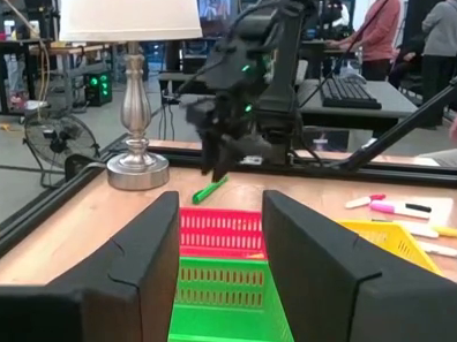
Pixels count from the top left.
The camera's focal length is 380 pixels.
Query: With a reach of 50cm from the fingertips, would the gripper be unable to touch the green basket near (229,309) without moving the arm? True or false?
Result: false
Query: If the goal is to move the gripper away from the red basket near (220,234), is the correct sideways direction left or right?
Result: left
